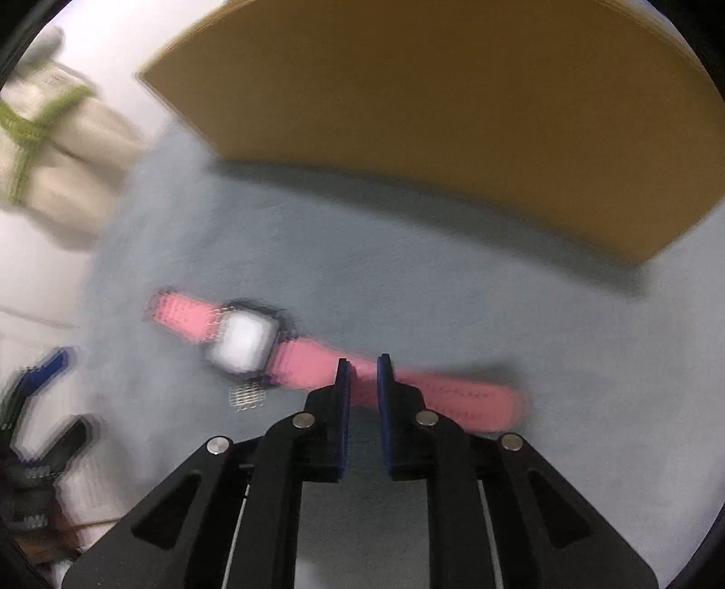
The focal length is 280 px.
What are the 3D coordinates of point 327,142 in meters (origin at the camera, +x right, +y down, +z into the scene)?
(-0.017, -0.084, 0.133)

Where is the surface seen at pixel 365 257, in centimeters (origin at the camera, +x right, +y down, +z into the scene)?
(0.4, -2.2, 14.7)

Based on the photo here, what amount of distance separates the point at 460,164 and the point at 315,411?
0.116 m

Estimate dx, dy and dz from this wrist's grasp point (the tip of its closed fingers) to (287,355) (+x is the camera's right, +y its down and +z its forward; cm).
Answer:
(-3.9, -0.6, 1.4)

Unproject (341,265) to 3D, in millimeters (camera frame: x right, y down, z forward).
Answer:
(-10, -18, 150)

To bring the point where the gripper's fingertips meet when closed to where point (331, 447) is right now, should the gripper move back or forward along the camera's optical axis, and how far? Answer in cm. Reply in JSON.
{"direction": "back", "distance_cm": 5.6}

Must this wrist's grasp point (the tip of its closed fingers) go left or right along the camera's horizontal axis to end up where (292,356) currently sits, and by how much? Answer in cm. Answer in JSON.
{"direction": "left", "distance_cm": 3.7}

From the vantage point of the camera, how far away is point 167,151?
0.281 m

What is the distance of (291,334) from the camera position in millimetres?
146

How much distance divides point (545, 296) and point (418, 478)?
10.2 centimetres

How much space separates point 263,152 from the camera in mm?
168

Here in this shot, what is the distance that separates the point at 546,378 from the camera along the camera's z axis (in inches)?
4.08

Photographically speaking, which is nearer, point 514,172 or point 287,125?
point 514,172

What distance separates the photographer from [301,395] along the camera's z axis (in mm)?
136

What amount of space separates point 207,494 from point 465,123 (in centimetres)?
14.0

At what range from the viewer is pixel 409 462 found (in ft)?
0.217

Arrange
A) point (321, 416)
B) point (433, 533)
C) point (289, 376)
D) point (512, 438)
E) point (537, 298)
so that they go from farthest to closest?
point (289, 376) > point (537, 298) > point (321, 416) > point (512, 438) > point (433, 533)

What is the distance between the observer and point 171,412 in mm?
155

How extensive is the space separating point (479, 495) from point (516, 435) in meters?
0.027

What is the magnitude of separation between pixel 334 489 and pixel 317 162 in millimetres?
187

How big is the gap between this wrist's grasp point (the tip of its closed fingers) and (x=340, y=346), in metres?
0.018

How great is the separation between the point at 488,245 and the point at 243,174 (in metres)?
0.187

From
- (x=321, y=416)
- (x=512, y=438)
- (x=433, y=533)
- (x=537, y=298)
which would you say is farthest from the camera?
(x=537, y=298)

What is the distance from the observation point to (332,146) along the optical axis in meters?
0.135

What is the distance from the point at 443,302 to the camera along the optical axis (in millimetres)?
129

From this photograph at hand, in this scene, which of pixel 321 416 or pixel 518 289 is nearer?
pixel 321 416

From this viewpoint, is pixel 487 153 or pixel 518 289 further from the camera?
pixel 518 289
